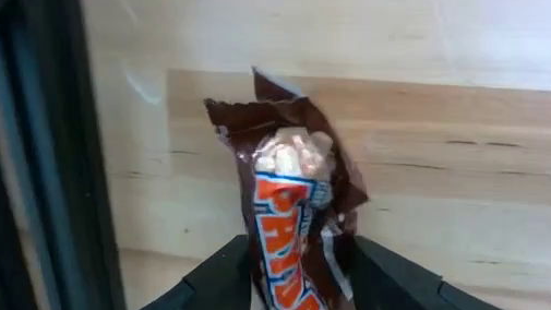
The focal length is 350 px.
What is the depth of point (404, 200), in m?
0.105
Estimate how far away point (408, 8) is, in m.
0.087
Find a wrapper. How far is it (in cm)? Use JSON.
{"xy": [301, 181], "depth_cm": 8.2}
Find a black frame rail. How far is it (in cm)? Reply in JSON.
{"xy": [24, 21], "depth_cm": 9.6}
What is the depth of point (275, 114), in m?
0.092
